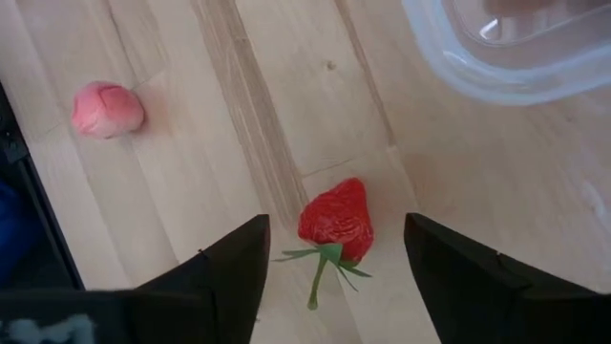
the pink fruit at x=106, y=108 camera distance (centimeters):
15.1
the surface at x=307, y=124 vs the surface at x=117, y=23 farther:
surface at x=117, y=23
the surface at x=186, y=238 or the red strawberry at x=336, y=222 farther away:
surface at x=186, y=238
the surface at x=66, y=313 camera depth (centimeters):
3.4
